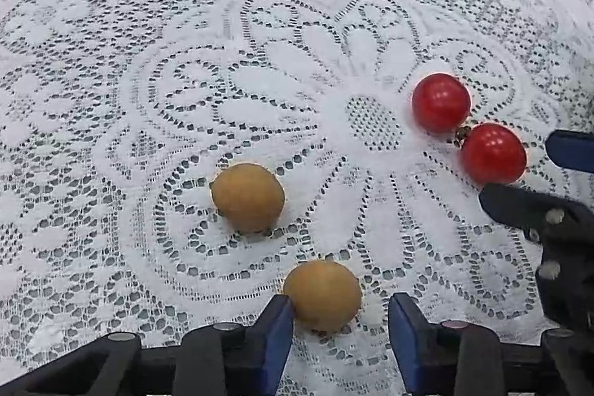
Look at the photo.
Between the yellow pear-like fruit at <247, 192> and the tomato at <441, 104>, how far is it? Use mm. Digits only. 107
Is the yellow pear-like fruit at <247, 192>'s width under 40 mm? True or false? True.
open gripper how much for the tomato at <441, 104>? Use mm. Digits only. 29
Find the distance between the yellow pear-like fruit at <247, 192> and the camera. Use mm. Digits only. 179
